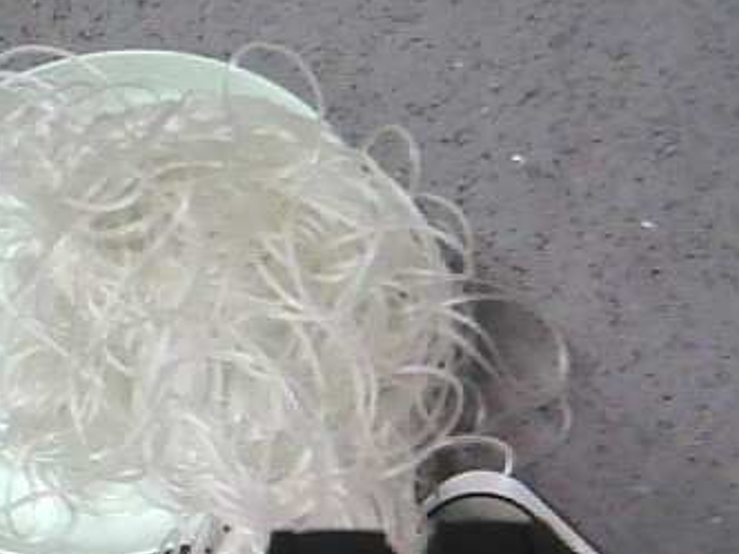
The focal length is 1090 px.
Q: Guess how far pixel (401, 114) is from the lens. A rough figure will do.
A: 41 centimetres
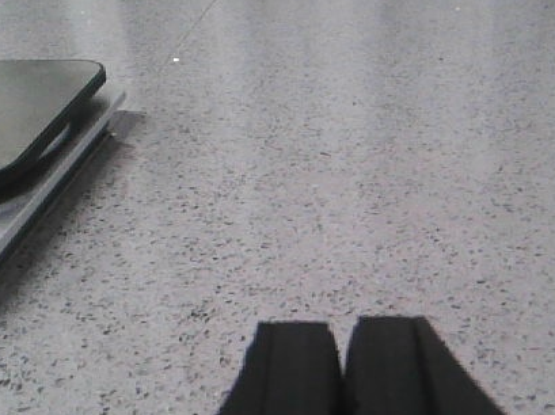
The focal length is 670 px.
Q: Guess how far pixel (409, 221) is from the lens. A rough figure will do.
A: 29 centimetres
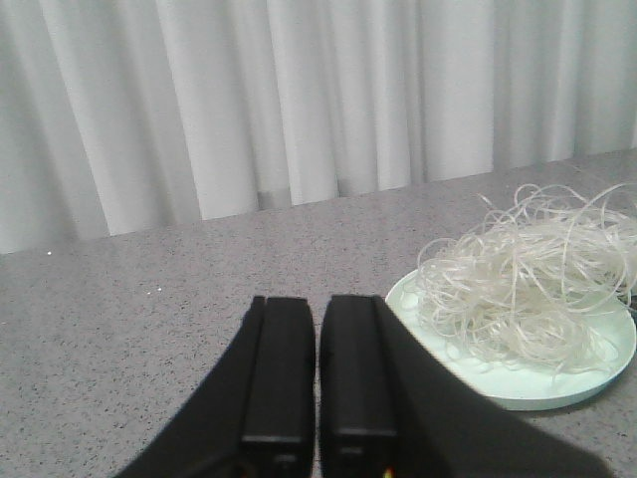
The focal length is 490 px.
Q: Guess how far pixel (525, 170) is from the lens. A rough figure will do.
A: 74 centimetres
